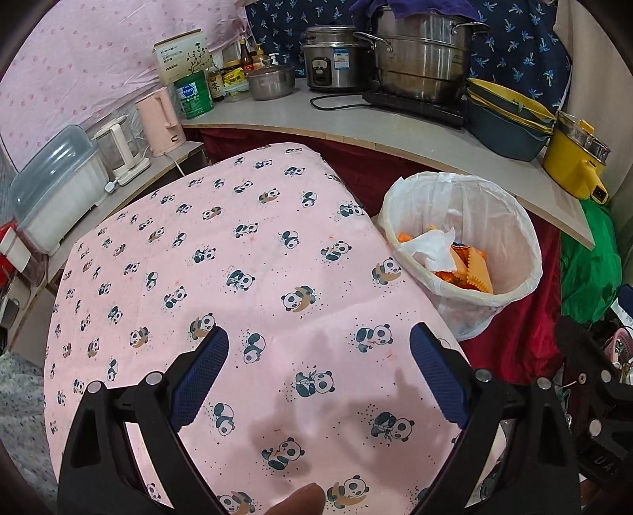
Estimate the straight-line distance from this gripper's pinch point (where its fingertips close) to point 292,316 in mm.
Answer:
123

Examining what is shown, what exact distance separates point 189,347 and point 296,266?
15.9 centimetres

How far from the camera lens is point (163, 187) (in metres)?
0.477

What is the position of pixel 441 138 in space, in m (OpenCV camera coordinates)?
(0.269, -0.256, 0.434)

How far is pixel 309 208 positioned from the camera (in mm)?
354

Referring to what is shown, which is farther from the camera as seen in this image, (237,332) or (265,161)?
(265,161)

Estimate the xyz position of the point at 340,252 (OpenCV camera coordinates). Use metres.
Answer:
(0.028, -0.006, 0.293)

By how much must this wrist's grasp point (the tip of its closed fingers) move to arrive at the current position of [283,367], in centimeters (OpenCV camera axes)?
(-3.2, 7.0, 8.4)

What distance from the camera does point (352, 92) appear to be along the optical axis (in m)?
0.692

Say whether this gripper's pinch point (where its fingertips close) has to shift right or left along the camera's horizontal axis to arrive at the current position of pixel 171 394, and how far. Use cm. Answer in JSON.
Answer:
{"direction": "left", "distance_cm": 4.7}

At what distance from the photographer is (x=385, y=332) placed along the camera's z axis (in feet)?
0.730

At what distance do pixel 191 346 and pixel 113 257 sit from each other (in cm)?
29.9

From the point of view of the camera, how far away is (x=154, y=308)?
0.270 metres

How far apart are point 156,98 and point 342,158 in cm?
65.7

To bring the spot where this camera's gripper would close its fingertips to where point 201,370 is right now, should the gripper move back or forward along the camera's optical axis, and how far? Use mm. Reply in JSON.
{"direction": "back", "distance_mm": 49}

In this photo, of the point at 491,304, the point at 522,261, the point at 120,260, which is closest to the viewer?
the point at 491,304

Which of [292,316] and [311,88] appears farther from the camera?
[311,88]

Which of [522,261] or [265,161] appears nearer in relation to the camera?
[522,261]

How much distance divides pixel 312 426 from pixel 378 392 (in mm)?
65

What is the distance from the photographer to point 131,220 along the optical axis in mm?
420

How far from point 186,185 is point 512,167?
0.705 meters

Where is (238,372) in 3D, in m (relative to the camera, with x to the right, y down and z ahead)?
(-0.078, 0.115, 0.213)

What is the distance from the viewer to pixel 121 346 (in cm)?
23.3

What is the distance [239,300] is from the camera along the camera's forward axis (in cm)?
26.8

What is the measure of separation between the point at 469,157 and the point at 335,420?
48.5cm

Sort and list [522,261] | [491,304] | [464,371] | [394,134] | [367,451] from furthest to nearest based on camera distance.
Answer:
[394,134] > [522,261] > [491,304] > [367,451] > [464,371]

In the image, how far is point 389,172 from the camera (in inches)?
21.09
